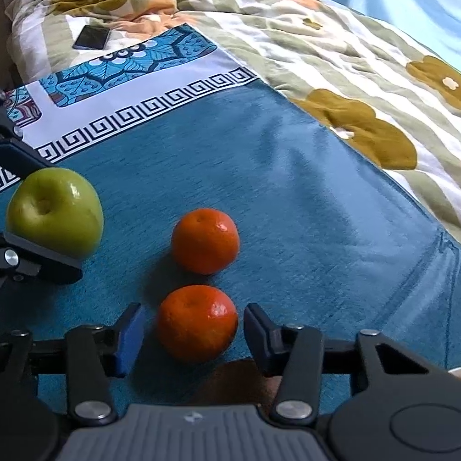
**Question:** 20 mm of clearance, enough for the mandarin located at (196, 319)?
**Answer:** no

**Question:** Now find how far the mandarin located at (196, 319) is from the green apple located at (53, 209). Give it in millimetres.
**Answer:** 85

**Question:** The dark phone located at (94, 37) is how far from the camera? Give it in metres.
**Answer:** 0.762

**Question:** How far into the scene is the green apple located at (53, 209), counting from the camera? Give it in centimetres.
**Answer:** 15.6

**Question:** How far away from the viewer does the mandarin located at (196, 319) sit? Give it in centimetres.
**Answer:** 15.1

